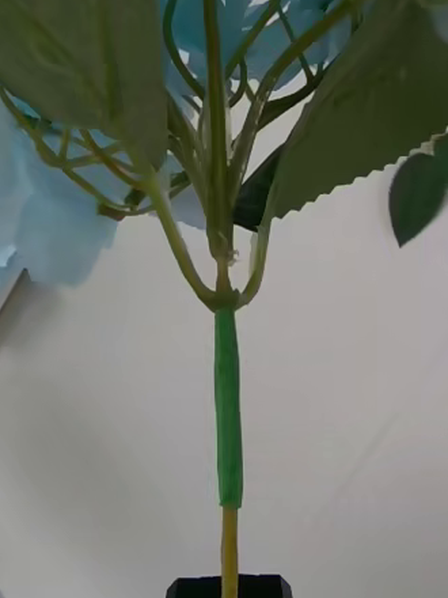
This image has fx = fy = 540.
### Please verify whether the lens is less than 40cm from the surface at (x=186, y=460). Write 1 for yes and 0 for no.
0

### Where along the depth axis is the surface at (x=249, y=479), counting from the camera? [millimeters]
474mm

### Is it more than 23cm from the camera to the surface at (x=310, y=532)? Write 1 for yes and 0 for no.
1

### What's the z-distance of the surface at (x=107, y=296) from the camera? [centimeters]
60.7cm

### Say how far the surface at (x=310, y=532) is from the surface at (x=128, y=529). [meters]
0.197m

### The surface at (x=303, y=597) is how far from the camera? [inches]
16.8in

